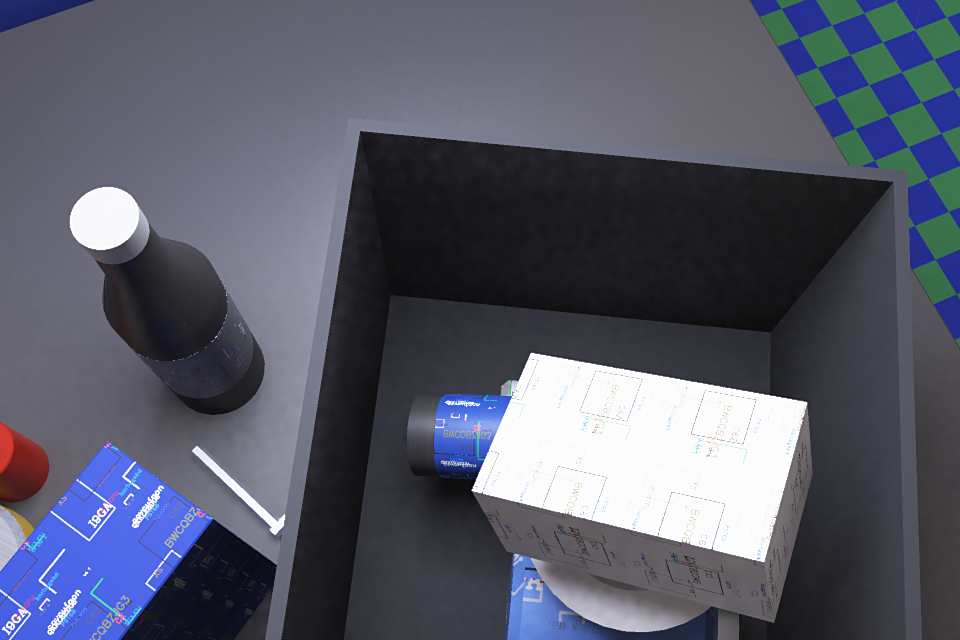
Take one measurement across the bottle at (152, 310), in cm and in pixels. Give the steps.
Physical size: about 5.8 cm
Opposite edges: (123, 338), (207, 260)
Size in pixels = sqrt((207 - 123)^2 + (338 - 260)^2) = 115 px
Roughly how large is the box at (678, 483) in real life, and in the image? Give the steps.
Physical size: about 13.6 cm
Opposite edges: (495, 436), (801, 515)
Size in pixels = sqrt((801 - 495)^2 + (515 - 436)^2) = 316 px
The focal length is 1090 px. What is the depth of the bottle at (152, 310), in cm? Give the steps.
Distance = focal length * physical size / size in pixels = 1090 * 5.8 / 115 = 55.0 cm
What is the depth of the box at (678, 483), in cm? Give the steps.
Distance = focal length * physical size / size in pixels = 1090 * 13.6 / 316 = 46.9 cm
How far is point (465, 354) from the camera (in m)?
0.701
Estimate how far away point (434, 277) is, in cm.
67.6
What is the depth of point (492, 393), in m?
0.693
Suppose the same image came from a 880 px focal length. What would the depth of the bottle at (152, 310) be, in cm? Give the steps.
Distance = focal length * physical size / size in pixels = 880 * 5.8 / 115 = 44.4 cm
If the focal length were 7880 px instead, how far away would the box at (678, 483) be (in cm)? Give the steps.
Distance = focal length * physical size / size in pixels = 7880 * 13.6 / 316 = 339.1 cm
